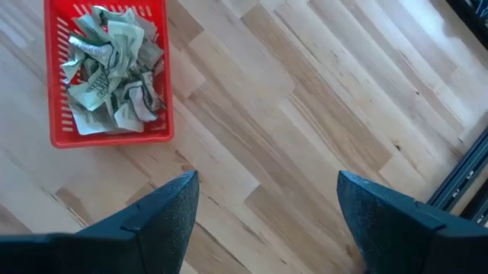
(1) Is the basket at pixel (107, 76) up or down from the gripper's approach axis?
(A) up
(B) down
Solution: (A) up
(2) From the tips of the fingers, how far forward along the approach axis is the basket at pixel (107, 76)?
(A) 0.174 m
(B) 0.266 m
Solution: (A) 0.174 m
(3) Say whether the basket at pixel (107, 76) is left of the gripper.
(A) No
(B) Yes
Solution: (B) Yes
